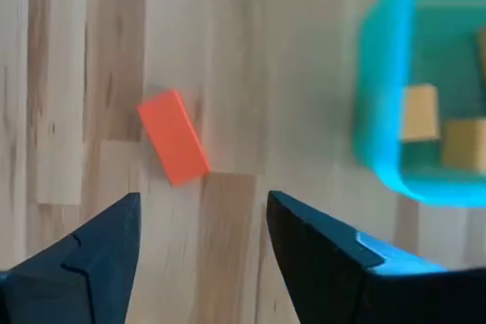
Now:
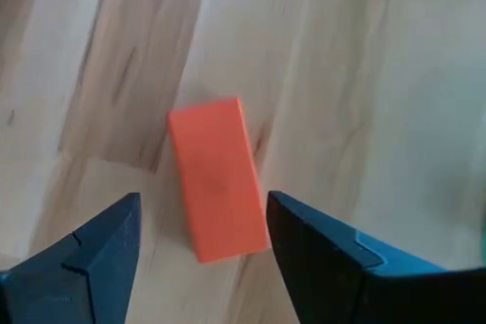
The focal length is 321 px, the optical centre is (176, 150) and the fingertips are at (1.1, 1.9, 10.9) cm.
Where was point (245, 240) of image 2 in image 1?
[195, 168]
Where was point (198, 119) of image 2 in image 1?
[153, 108]
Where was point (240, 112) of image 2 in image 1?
[178, 100]
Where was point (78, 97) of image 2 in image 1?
[86, 109]
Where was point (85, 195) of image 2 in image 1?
[103, 163]
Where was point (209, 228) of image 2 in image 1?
[172, 166]
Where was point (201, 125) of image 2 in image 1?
[155, 111]
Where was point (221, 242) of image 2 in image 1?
[181, 173]
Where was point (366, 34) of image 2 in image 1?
[252, 26]
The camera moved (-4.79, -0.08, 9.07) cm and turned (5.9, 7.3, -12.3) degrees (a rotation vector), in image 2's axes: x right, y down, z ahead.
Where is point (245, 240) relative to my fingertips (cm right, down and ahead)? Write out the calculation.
Same point in image 1: (195, 168)
Lens distortion: small
With the camera's turn undone = (195, 168) rotated by (-5.9, -7.3, 12.3) degrees = (146, 201)
Disparity in x = 146 - 245 = -99 px
Pixels from centre = 146 - 176 = -30 px
Depth = (focal length * move right - pixels from centre * move ahead) / disparity = (321 * (-4.79) - (-30) * 9.07) / (-99) = (-1537.59 - (-272.1)) / (-99) = -1265.49 / (-99) = 12.8 cm
Right of the camera = (x - centre x) * depth / focal length = (245 - 176) * 12.8 / 321 = 2.8 cm
Down from the camera = (y - centre y) * depth / focal length = (240 - 150) * 12.8 / 321 = 3.6 cm
From the fingertips = (right, down, depth) - fingertips = (2.8, 3.6, 12.8) - (1.1, 1.9, 10.9) = (1.7, 1.7, 1.9) cm
Between the fingers? no
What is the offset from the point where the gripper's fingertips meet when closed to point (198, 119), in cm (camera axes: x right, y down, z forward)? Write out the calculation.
Same point in image 1: (153, 108)
Lens distortion: small
With the camera's turn undone = (153, 108) rotated by (-5.9, -7.3, 12.3) degrees = (118, 132)
Disparity in x = 118 - 198 = -80 px
Pixels from centre = 118 - 176 = -58 px
Depth = (focal length * move right - pixels from centre * move ahead) / disparity = (321 * (-4.79) - (-58) * 9.07) / (-80) = (-1537.59 - (-526.06)) / (-80) = -1011.53 / (-80) = 12.6 cm
Right of the camera = (x - centre x) * depth / focal length = (198 - 176) * 12.6 / 321 = 0.9 cm
Down from the camera = (y - centre y) * depth / focal length = (119 - 150) * 12.6 / 321 = -1.2 cm
From the fingertips = (right, down, depth) - fingertips = (0.9, -1.2, 12.6) - (1.1, 1.9, 10.9) = (-0.2, -3.1, 1.7) cm
Between the fingers? no
